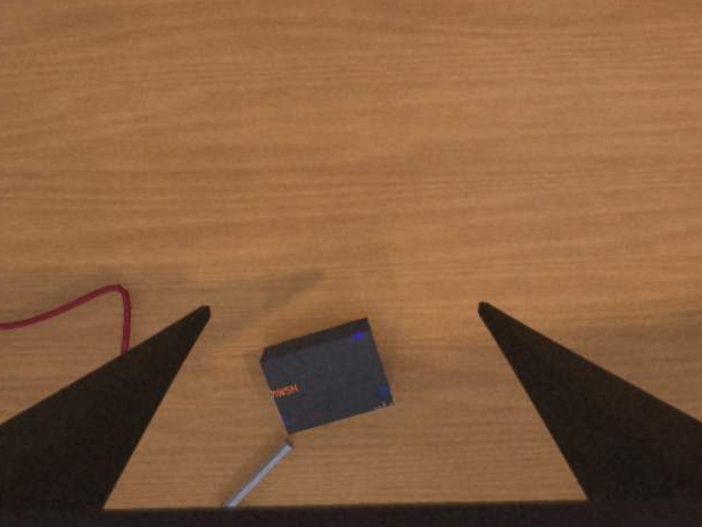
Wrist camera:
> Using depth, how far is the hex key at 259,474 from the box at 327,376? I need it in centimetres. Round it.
roughly 10 centimetres
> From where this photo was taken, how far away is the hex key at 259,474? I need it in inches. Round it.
About 12 inches from the camera.
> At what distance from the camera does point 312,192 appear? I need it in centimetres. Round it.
About 26 centimetres.
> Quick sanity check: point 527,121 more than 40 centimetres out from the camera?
no
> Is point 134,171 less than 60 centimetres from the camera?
yes
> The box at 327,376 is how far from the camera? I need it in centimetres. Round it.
The camera is 27 centimetres from the box at 327,376.
